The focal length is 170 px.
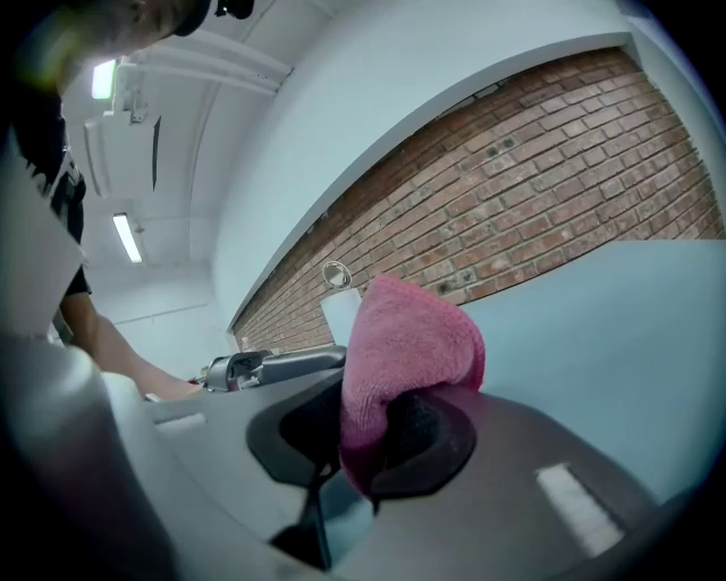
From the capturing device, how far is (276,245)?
1003mm

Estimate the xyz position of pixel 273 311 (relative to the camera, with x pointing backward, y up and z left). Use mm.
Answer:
(-1466, -232, 847)

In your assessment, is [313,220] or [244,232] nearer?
[313,220]

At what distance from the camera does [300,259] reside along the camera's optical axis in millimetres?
1090

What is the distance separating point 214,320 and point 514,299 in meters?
4.202

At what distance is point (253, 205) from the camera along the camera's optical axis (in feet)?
3.848

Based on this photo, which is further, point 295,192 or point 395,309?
point 295,192

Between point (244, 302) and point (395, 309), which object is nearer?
point (395, 309)

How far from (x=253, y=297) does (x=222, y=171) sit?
1651mm

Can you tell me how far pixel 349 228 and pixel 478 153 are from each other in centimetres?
61.9

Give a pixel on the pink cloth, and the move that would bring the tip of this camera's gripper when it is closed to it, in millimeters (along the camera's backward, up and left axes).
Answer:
[412,338], offset (21, 26, -31)

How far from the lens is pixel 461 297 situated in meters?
0.561

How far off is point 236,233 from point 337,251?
4.584 ft

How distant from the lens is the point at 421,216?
1.983 feet

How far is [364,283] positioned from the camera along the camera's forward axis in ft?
2.643

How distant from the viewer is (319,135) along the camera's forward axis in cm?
66.7

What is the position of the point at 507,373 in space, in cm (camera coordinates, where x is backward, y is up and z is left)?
(-27.7, -18.4, -29.8)

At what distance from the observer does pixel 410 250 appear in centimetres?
65.2
